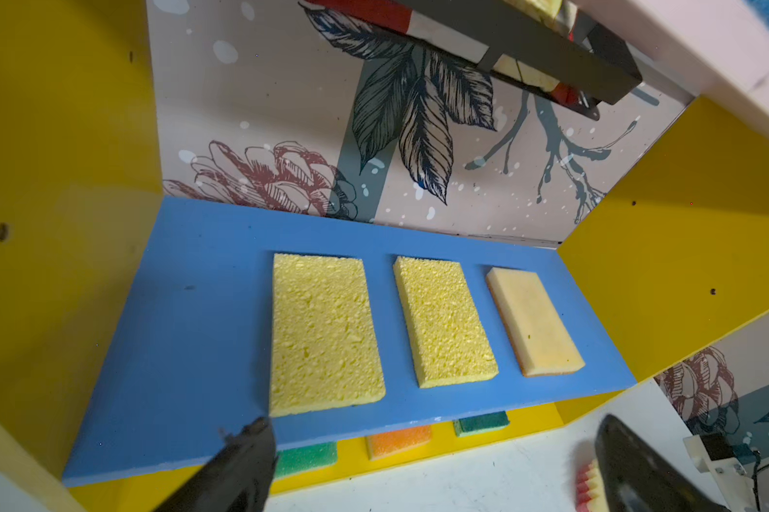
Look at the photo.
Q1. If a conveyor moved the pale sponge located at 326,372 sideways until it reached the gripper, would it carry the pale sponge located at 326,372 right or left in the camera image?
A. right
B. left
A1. A.

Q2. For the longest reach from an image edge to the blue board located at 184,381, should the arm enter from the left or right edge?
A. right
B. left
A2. A.

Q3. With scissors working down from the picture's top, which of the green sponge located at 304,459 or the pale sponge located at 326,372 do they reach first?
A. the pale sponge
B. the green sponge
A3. A.

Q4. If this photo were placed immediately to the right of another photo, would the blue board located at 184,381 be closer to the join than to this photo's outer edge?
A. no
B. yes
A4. B.

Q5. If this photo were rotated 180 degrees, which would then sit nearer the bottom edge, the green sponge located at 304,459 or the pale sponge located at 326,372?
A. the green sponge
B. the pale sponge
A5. B.

